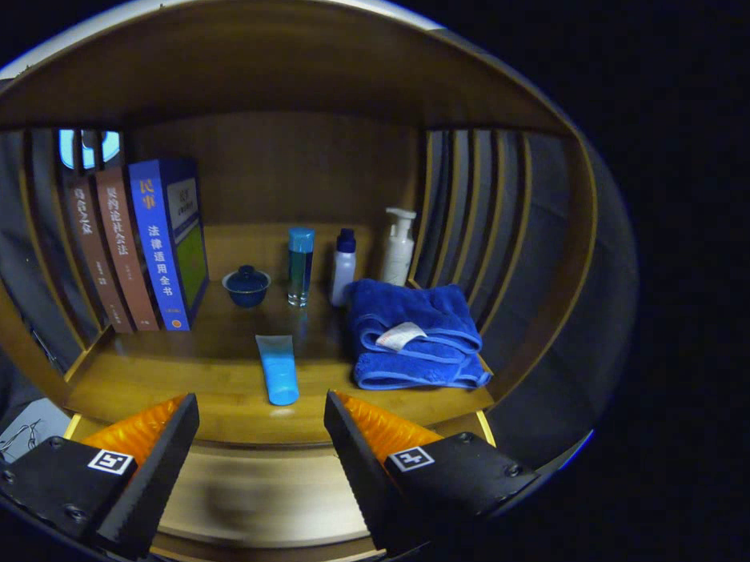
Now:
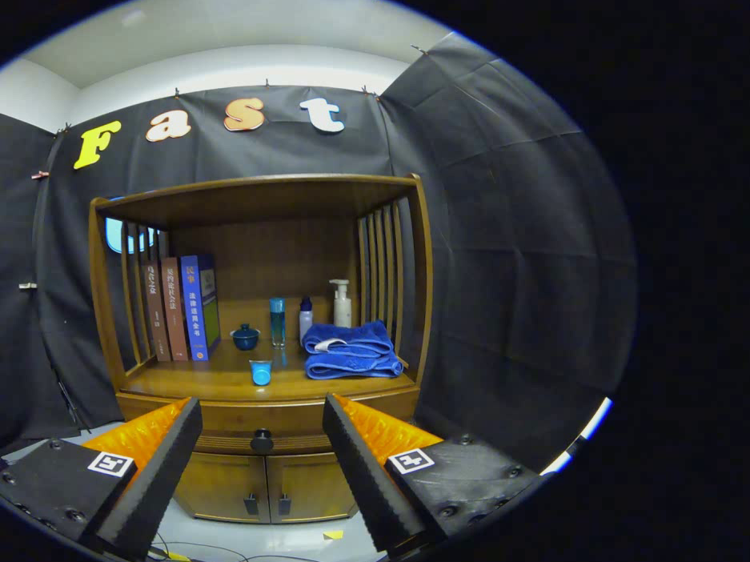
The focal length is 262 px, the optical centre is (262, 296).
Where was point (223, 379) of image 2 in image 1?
[216, 381]
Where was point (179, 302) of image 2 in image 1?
[133, 242]
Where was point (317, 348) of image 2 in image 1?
[380, 343]
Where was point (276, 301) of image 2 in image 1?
[299, 234]
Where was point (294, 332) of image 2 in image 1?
[322, 277]
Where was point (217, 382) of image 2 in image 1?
[206, 387]
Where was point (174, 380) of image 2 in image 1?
[141, 380]
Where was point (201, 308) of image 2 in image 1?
[171, 250]
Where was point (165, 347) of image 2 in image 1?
[121, 313]
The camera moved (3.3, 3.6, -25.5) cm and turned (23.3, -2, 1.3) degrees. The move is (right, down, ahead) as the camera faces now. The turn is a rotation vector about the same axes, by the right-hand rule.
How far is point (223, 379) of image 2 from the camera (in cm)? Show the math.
In image 1: (216, 381)
Lens distortion: too large to triangulate
Depth ≈ 46.5 cm
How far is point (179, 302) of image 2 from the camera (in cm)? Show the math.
In image 1: (133, 242)
Lens distortion: too large to triangulate
Depth ≈ 55.5 cm
